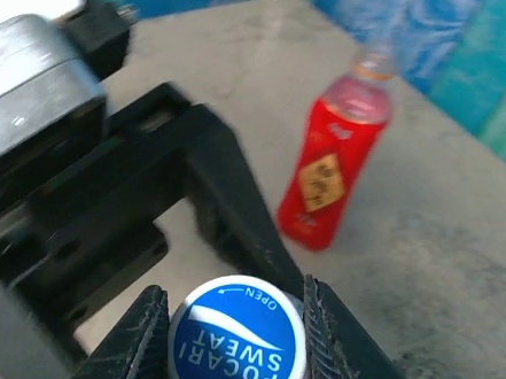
A stop to keep the red bottle at (349,117) from being dragged toward the gripper should go on which side of the red bottle at (349,117), left or right, in the camera's view?
1: left
2: right
1
Seen from the camera, in which direction would pushing the blue-topped white cap at (236,330) sideways first bring it nearer to the red bottle at (349,117): left or right?
1: right
2: left
1
Pulled directly away from the camera, would the red bottle at (349,117) lead the way ahead of the blue-topped white cap at (236,330)?
1: no
2: yes
2
A helper must lay a rope straight from the camera to one object. Which requires the shortest rope, the blue-topped white cap at (236,330) or the red bottle at (349,117)?
1: the red bottle
2: the blue-topped white cap
2
